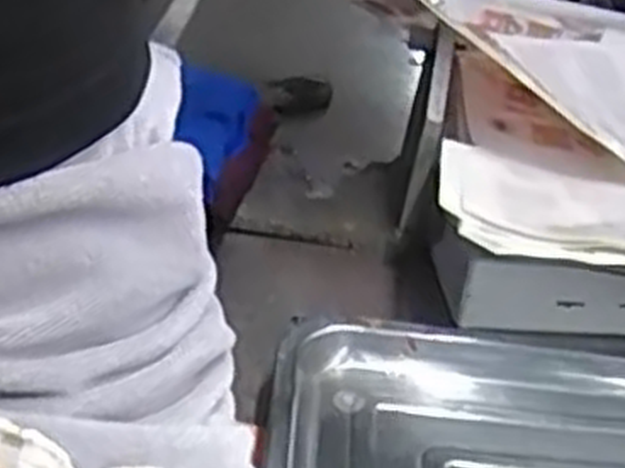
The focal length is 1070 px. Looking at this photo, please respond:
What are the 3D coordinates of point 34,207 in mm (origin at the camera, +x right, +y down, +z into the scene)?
(-49, -5, 193)

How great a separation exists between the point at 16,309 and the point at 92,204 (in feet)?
0.08

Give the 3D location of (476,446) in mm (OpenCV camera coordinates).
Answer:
(77, 100, 499)

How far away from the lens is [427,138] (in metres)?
0.61

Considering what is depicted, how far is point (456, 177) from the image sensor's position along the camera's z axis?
1.870ft

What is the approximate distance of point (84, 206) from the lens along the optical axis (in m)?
0.20

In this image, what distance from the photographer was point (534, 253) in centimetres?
53.5

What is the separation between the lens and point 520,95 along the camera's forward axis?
29.20 inches

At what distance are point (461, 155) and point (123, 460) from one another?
425 mm

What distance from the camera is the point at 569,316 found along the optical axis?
589mm

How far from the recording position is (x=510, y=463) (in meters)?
0.50

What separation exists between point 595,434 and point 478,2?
1.389ft

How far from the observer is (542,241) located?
0.53 metres

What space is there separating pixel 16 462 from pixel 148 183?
56mm

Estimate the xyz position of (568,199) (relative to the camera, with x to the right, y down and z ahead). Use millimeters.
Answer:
(148, -20, 615)

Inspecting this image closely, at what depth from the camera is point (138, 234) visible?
205mm

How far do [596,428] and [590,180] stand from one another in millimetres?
174

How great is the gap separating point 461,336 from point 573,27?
0.38m
